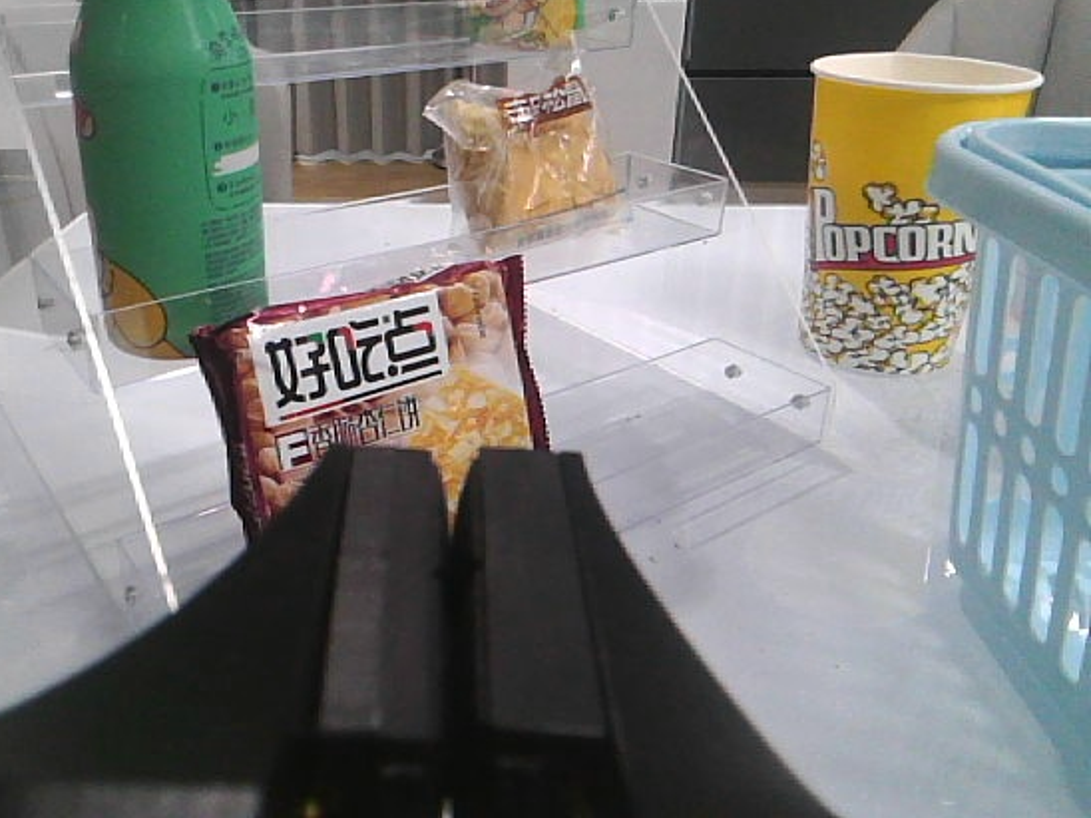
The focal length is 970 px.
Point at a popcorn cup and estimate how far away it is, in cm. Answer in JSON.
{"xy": [888, 251], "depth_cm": 55.9}
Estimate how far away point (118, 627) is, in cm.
38.9
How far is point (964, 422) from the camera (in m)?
0.384
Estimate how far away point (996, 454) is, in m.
0.359
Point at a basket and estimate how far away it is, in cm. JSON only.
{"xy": [1014, 172], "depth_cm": 31.7}
